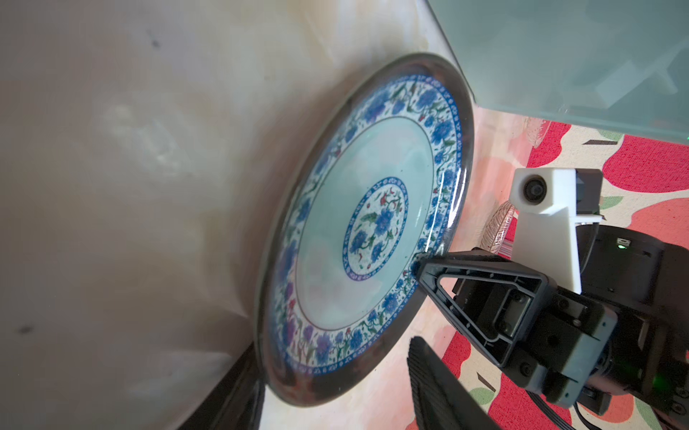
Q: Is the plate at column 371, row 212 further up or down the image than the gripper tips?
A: The plate at column 371, row 212 is further up in the image.
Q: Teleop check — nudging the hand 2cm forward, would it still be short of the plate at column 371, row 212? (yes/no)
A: Yes
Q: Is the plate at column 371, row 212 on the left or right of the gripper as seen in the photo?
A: For the plate at column 371, row 212, it's right.
